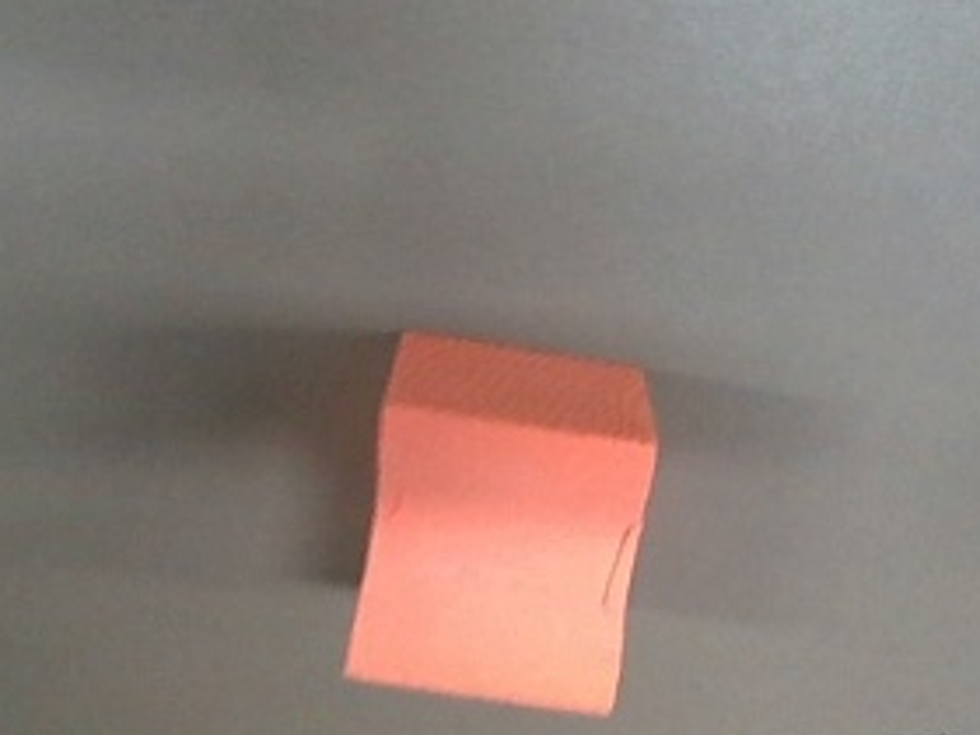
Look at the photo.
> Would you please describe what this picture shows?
The picture shows a single orange-pink, block-like object with slightly curved sides on a plain surface, with soft shadows around it.
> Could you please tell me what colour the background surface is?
The background surface is grey.
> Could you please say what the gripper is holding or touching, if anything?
Nothing that can be seen
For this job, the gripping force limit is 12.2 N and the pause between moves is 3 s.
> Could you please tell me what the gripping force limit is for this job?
The gripping force limit is 12.2 N.
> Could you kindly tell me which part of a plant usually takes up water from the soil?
The roots usually take up water from the soil.
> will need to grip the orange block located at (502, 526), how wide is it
2.2 in
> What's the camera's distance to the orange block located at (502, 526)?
11.3 in
